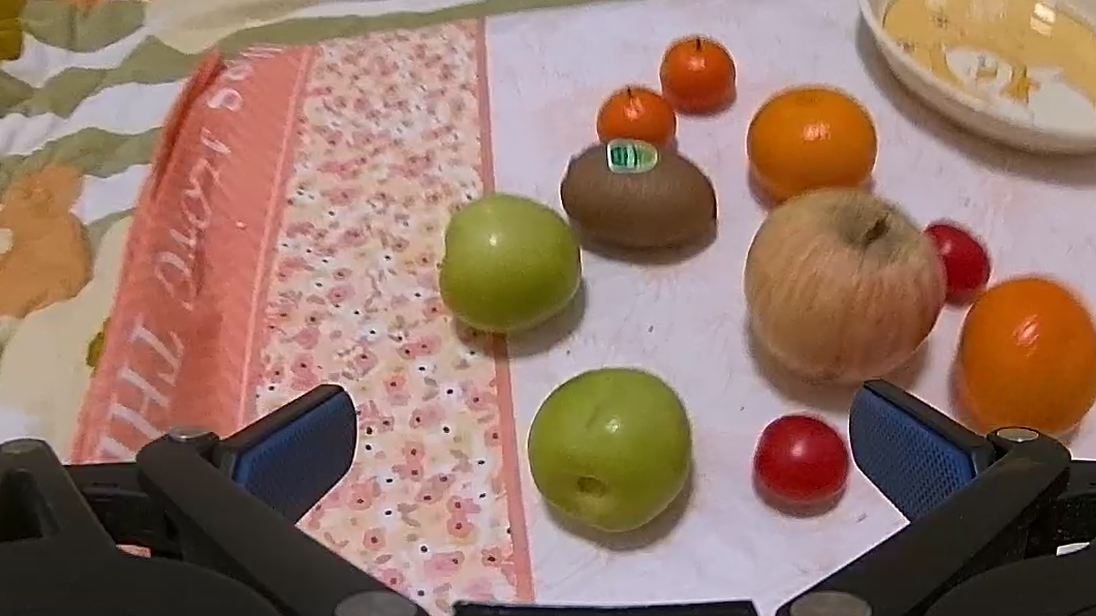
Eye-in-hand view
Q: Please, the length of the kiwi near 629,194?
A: Approx. 6.4 centimeters
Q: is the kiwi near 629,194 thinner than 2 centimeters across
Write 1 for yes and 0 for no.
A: 0
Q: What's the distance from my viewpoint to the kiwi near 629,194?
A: Approx. 31.4 centimeters
